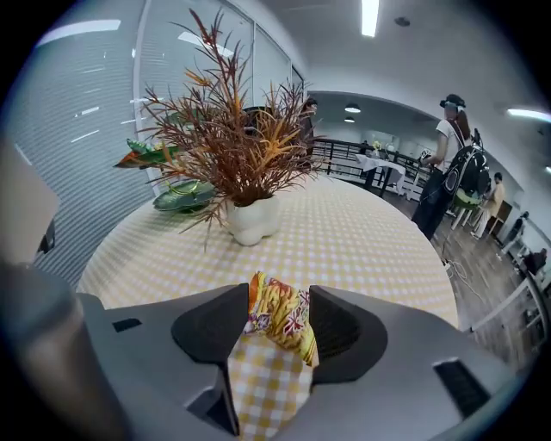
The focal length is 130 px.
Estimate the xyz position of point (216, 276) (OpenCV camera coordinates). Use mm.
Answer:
(-90, 82, 177)

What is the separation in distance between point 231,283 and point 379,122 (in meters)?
4.532

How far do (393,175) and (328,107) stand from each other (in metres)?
2.391

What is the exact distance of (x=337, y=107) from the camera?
262.4cm

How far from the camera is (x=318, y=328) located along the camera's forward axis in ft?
0.249

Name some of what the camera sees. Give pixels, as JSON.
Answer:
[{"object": "orange-yellow snack packet", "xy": [281, 318]}]

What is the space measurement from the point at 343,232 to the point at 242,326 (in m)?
0.248

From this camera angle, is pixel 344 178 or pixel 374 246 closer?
pixel 374 246

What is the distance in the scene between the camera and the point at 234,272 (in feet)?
0.600

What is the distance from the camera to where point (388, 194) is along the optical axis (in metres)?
2.636

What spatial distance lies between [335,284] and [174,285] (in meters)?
0.238

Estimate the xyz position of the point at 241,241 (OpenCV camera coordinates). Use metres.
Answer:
(-0.061, 0.035, 0.219)

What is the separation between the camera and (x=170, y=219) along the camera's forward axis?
0.306 meters

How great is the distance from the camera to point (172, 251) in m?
0.210

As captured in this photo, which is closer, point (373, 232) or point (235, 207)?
point (235, 207)

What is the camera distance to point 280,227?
27.1 centimetres

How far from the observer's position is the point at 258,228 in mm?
216

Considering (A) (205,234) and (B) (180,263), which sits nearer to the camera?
(B) (180,263)
